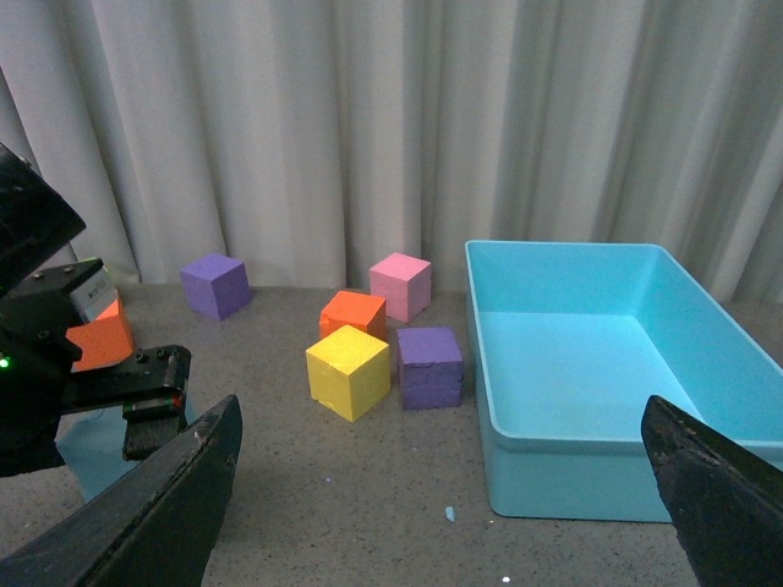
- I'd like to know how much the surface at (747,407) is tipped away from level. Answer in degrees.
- 88°
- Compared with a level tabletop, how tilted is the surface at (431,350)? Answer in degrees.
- 1°
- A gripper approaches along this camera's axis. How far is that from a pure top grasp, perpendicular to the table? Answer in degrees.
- 60°
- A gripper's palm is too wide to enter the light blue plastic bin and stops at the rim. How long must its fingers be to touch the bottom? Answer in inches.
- 3.9 in
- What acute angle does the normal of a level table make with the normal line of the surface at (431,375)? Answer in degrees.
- 89°
